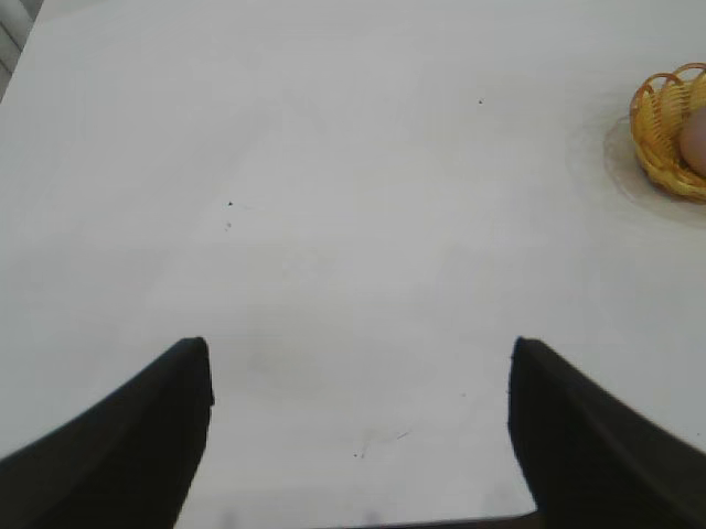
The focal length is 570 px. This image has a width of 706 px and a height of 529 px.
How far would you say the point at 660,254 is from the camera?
39.8 cm

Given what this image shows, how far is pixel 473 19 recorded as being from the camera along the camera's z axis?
0.537 meters

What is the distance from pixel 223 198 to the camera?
424mm

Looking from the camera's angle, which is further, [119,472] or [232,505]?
[232,505]

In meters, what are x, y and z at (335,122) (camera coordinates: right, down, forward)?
(-0.020, -0.104, 0.465)

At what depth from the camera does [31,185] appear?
0.430 m

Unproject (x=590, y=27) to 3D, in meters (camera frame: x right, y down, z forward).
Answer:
(0.213, -0.207, 0.531)

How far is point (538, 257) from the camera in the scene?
0.398 meters

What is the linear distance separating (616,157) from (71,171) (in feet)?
1.377

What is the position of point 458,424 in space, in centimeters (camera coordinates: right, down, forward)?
(5.8, 10.3, 33.7)

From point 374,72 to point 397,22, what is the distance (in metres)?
0.071

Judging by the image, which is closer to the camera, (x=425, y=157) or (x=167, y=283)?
(x=167, y=283)

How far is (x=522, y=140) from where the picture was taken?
0.456 m

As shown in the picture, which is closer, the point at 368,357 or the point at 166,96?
the point at 368,357

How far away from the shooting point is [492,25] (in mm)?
532

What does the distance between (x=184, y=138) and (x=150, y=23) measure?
0.151 meters

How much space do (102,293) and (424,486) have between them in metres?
0.240

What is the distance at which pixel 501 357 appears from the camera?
14.11 inches

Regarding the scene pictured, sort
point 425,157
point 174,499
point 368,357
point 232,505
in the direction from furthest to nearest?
point 425,157 > point 368,357 > point 232,505 > point 174,499

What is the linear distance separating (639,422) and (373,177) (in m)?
0.358

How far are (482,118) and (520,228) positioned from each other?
11.1 cm

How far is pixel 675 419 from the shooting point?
336 millimetres

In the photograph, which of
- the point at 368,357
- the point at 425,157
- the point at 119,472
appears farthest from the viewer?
the point at 425,157
